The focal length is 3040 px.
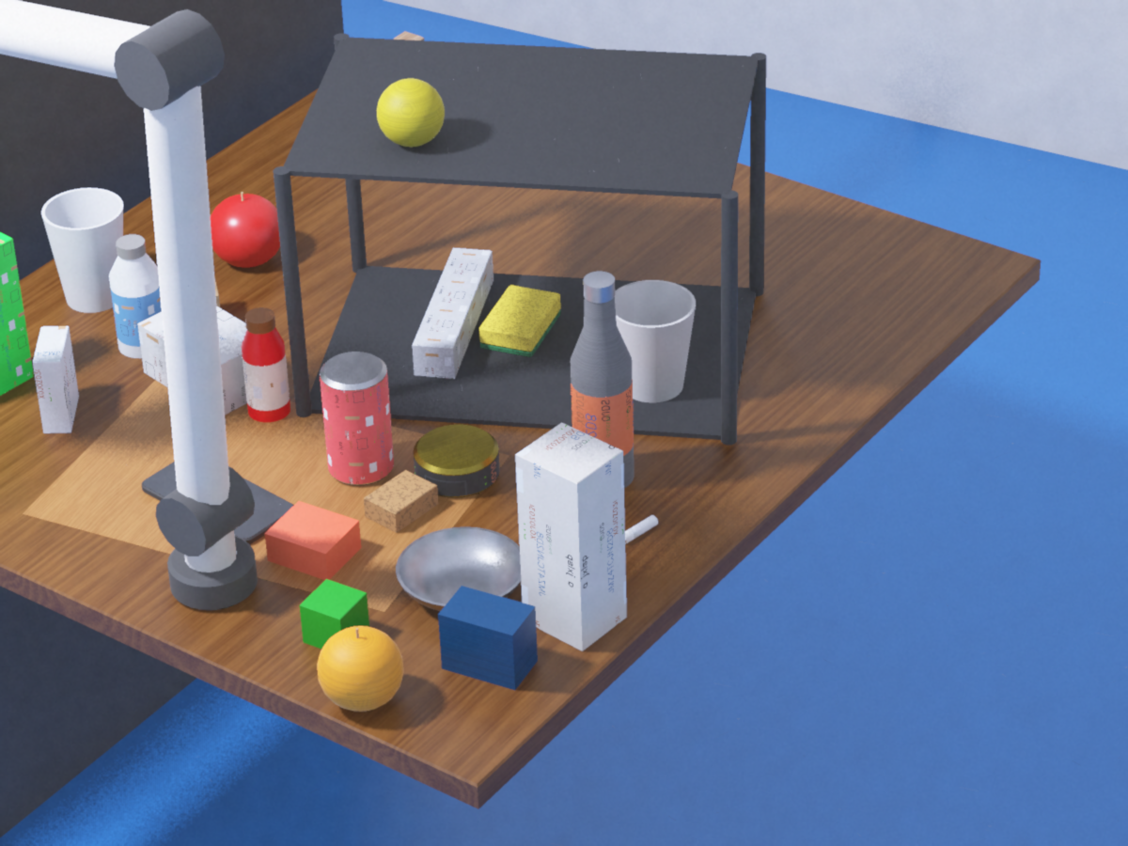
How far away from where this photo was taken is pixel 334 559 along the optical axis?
2.90 m

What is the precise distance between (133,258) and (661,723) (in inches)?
43.09

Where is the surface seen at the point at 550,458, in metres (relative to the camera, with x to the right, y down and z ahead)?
(-0.012, 0.032, 2.731)

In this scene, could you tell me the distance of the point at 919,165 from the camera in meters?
5.07

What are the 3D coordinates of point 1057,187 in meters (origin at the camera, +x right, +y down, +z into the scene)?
(0.810, -0.387, 4.995)

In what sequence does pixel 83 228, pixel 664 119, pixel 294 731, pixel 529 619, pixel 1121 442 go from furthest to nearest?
pixel 1121 442 → pixel 294 731 → pixel 83 228 → pixel 664 119 → pixel 529 619

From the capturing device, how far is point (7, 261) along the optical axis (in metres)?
3.12

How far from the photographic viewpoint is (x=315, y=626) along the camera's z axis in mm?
2809

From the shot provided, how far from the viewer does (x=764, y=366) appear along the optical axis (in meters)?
3.19

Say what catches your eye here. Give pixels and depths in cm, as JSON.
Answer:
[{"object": "box", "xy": [572, 534], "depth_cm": 273.6}]

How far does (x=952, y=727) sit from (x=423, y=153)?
128.5 cm

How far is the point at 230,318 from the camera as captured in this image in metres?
3.18

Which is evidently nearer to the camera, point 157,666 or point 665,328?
point 665,328

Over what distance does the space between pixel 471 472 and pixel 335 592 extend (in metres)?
0.24

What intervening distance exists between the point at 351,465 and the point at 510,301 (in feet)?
1.07

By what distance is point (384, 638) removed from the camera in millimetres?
2728

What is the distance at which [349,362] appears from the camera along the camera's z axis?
117.87 inches
